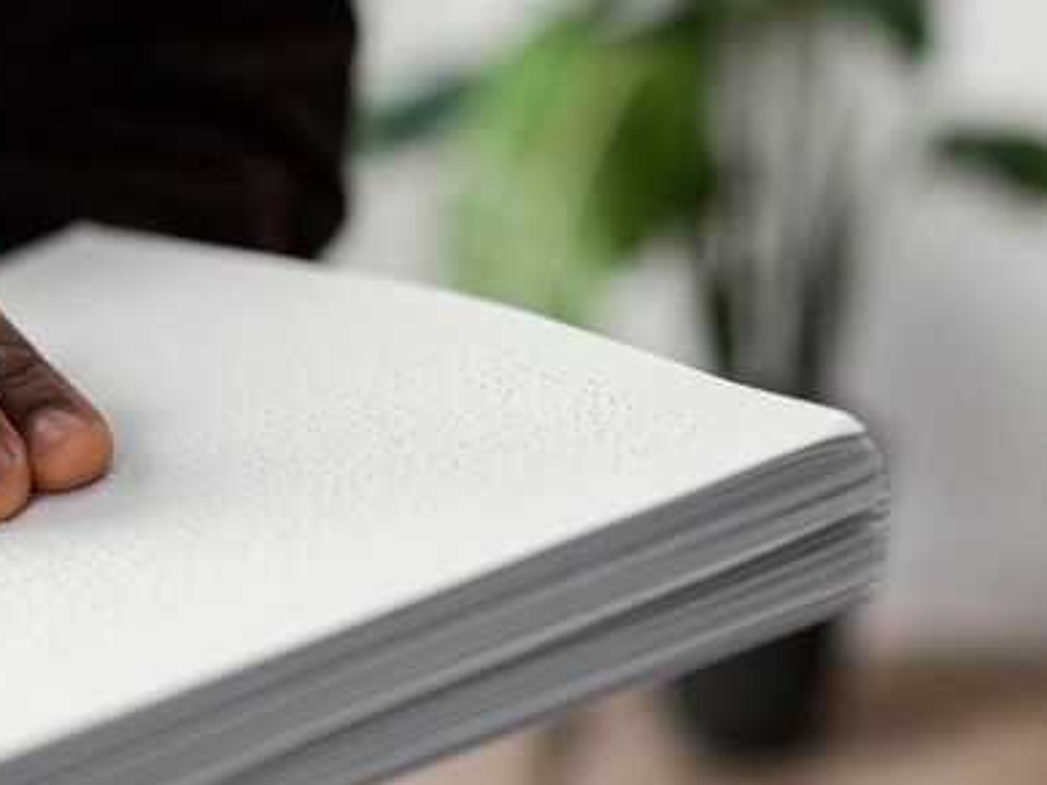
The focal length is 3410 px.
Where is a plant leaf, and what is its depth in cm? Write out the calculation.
Position in the image: (578, 163)
Edges: (487, 295), (667, 33)
Size in pixels = sqrt((667 - 487)**2 + (295 - 33)**2) = 318 px
Actual size ~ 32.4 cm
Depth = focal length * actual size / size in pixels = 3410 * 32.4 / 318 = 347.4 cm
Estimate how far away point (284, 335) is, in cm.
122.3
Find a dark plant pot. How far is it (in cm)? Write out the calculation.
Position in the image: (762, 697)
Edges: (684, 727), (835, 664)
Size in pixels = sqrt((835 - 684)**2 + (727 - 664)**2) = 164 px
Actual size ~ 18.4 cm
Depth = focal length * actual size / size in pixels = 3410 * 18.4 / 164 = 382.6 cm
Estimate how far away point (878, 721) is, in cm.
395.9
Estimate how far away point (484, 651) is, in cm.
100.4
